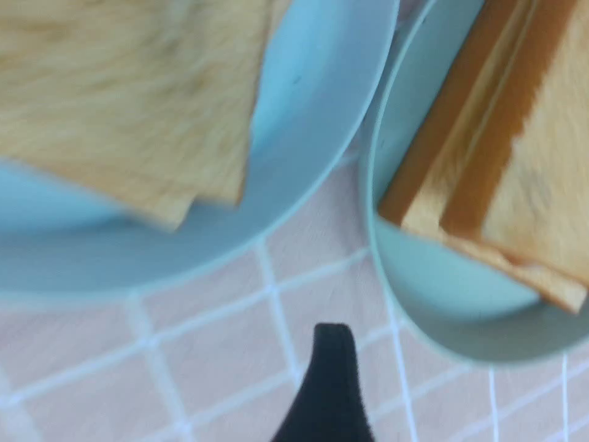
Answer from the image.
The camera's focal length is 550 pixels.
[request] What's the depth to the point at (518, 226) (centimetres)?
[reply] around 17.2 centimetres
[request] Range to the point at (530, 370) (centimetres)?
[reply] around 27.9 centimetres
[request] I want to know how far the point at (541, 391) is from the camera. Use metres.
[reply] around 0.289 metres
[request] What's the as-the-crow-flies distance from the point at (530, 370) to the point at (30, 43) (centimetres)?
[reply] around 26.4 centimetres
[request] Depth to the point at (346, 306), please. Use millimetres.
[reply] around 216 millimetres
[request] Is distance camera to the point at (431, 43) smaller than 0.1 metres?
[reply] no
